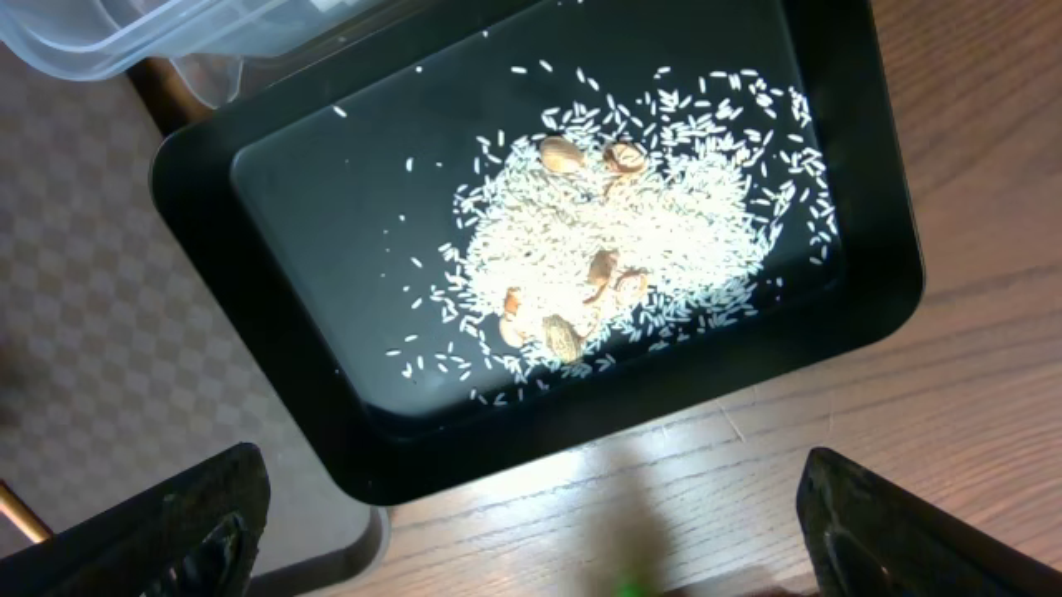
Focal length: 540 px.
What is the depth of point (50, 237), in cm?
25.7
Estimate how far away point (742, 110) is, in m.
0.228
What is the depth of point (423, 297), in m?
0.261
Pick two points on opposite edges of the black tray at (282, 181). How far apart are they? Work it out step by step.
Real size: about 26.9 cm
Edges: (231, 319), (887, 94)
Size in the image = sqrt((887 - 231)^2 + (319 - 94)^2) = 694 px
